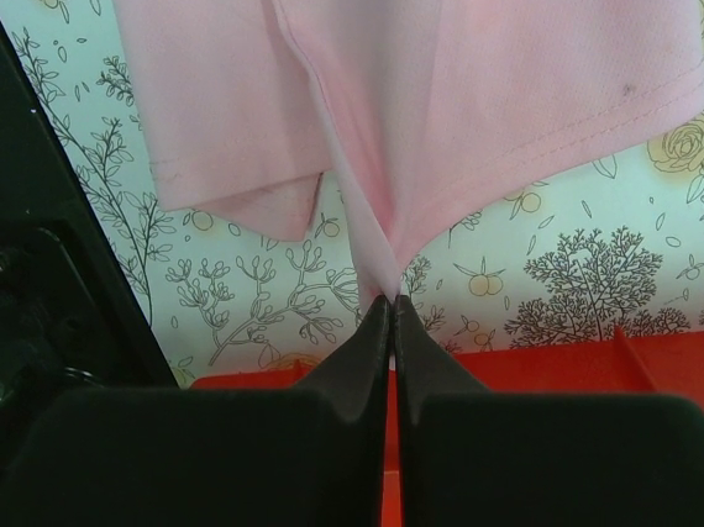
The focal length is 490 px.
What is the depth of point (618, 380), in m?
0.20
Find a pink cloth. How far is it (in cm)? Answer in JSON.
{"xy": [442, 69], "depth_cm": 16.8}
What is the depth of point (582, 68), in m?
0.17
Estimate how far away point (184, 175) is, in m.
0.18
